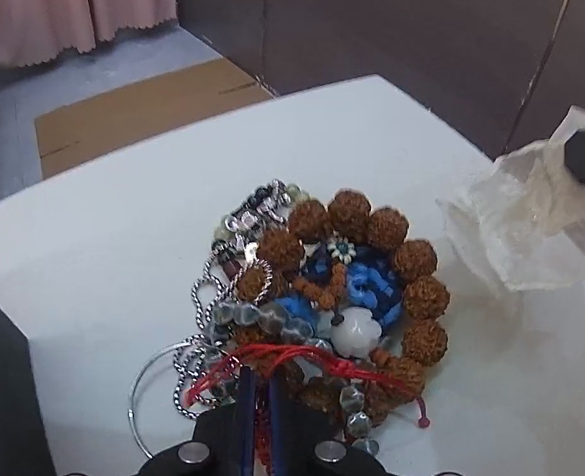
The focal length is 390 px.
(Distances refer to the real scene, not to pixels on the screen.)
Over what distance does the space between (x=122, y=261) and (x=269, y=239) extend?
0.075m

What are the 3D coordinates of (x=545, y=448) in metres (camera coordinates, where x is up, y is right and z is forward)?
(-0.090, 0.116, 0.130)

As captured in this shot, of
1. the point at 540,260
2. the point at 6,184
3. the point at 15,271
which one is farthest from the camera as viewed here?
the point at 6,184

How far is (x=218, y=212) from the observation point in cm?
19.9

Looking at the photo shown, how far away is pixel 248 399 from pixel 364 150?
0.186 m

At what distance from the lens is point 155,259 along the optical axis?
17.7 centimetres

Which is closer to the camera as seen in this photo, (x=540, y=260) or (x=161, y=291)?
(x=540, y=260)

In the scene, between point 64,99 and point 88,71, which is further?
point 88,71

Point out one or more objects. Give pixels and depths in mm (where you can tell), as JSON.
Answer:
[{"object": "white table", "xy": [109, 246], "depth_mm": 179}, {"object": "red string bracelet", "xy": [265, 350]}]

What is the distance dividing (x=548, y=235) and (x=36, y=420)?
192 millimetres

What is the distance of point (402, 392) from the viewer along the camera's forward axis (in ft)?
0.434

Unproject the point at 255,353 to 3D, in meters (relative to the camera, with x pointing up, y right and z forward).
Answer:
(-0.037, -0.012, 0.122)

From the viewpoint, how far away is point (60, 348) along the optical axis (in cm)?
14.2

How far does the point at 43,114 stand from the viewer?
1033 millimetres

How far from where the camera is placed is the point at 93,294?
0.161 metres

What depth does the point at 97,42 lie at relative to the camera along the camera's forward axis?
4.175ft

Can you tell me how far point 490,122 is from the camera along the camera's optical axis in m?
0.583

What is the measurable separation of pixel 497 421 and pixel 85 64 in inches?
63.51
